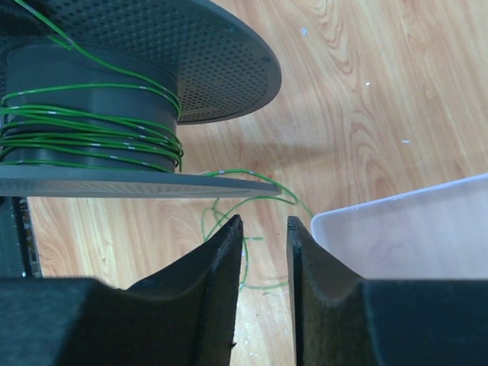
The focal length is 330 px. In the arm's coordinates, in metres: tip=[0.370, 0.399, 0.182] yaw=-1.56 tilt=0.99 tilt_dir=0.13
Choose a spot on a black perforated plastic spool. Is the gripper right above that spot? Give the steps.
Black perforated plastic spool: at (181, 34)
Where the gripper would land: (304, 221)
Error right in the picture ~ -0.027 m
Error up in the picture ~ 0.076 m
Picture right, in the arm's axes = (cos(yaw), sin(yaw)) = (cos(-1.56), sin(-1.56)) = (0.011, -1.000)
Picture up, in the arm's axes = (-sin(yaw), cos(yaw)) = (1.000, 0.011)
Move = error right * picture right + error up * picture up = -0.027 * (0.011, -1.000) + 0.076 * (1.000, 0.011) = (0.076, 0.028) m
Target = tip + move = (0.370, 0.399) + (0.076, 0.028) = (0.446, 0.427) m
Length of the move = sqrt(0.076**2 + 0.028**2) = 0.081 m
Lined up (within 0.02 m)? 0.081 >= 0.02, so no
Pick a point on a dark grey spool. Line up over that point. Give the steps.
Dark grey spool: at (45, 65)
Where the gripper would land: (304, 221)
Error right in the picture ~ -0.084 m
Error up in the picture ~ 0.065 m
Picture right, in the arm's axes = (cos(yaw), sin(yaw)) = (cos(-1.56), sin(-1.56)) = (0.011, -1.000)
Picture up, in the arm's axes = (-sin(yaw), cos(yaw)) = (1.000, 0.011)
Move = error right * picture right + error up * picture up = -0.084 * (0.011, -1.000) + 0.065 * (1.000, 0.011) = (0.064, 0.085) m
Target = tip + move = (0.370, 0.399) + (0.064, 0.085) = (0.434, 0.484) m
Length of the move = sqrt(0.064**2 + 0.085**2) = 0.106 m
Already lined up (within 0.02 m)? 0.106 >= 0.02, so no
